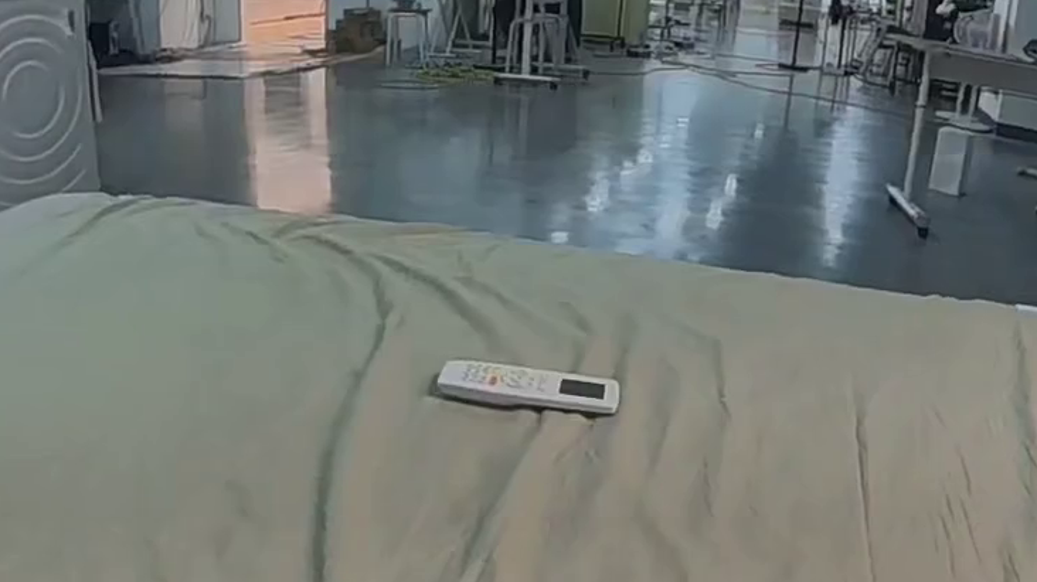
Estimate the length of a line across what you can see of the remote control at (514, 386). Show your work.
Actual size ≈ 15.8 cm
Opposite edges: (438, 377), (618, 400)
Size in pixels = √((618 − 438)² + (400 − 377)²) = 181 px
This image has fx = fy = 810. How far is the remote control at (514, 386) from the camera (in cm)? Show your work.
Distance = focal length × actual size ÷ size in pixels = 810 × 15.8 ÷ 181 = 70.7 cm
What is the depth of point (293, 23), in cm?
687.3
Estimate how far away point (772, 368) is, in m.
0.778
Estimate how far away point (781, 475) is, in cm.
61.3
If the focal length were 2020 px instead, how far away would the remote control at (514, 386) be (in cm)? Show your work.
Distance = focal length × actual size ÷ size in pixels = 2020 × 15.8 ÷ 181 = 176.3 cm
